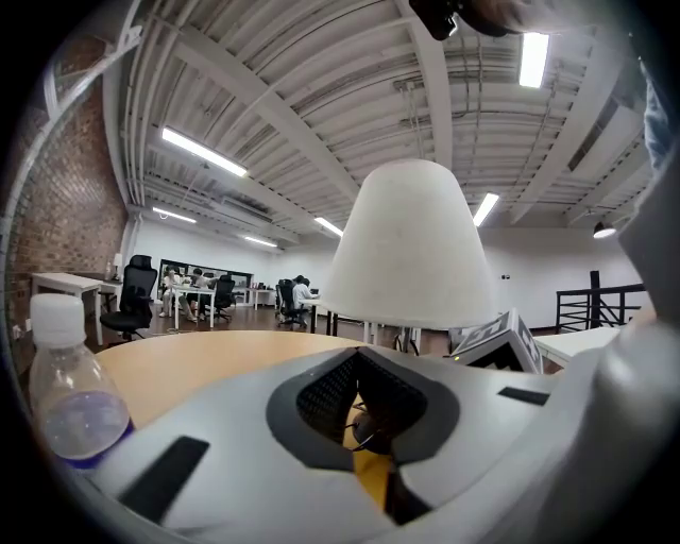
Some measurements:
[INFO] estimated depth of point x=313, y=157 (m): 1.88
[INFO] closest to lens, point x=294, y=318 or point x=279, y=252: point x=294, y=318
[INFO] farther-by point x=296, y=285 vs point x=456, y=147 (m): 1.80
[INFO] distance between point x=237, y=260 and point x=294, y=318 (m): 3.28
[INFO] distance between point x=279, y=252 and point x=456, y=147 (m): 5.89
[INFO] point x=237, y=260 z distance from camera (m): 4.87
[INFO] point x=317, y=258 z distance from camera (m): 5.17
